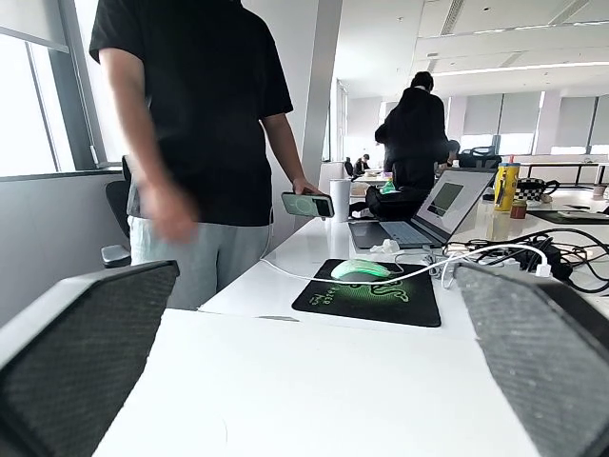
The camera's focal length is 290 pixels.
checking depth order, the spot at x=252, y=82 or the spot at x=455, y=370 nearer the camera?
the spot at x=455, y=370

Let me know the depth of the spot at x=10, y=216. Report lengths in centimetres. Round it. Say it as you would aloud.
one hundred eight centimetres

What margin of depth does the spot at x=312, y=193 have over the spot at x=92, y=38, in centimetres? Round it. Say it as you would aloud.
twenty-eight centimetres

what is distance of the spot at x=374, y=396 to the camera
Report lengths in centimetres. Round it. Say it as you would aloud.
thirty centimetres

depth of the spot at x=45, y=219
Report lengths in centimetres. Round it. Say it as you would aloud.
one hundred nineteen centimetres

